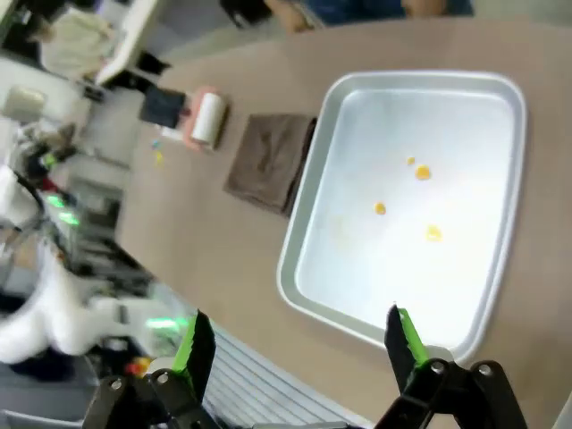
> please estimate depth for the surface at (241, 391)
Approx. 71.0 centimetres
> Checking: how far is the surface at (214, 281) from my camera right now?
Approx. 61.9 centimetres
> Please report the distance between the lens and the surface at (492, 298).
Approx. 29.0 centimetres
